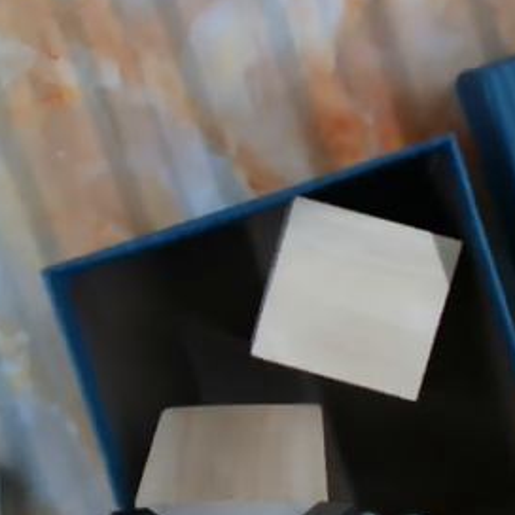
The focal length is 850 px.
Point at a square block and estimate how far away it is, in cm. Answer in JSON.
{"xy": [360, 275], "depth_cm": 28.6}
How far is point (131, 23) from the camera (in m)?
0.350
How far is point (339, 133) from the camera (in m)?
0.352
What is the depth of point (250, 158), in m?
0.354
